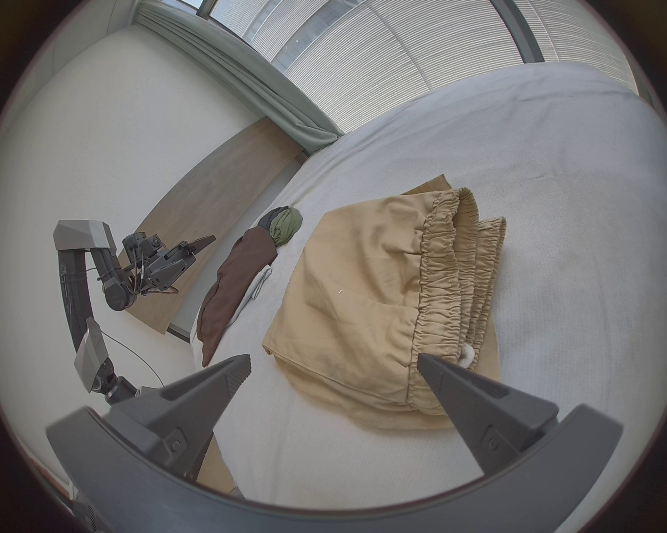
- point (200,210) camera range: 79.2cm
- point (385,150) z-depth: 40.3cm
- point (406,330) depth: 11.1cm
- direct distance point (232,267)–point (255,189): 71.7cm
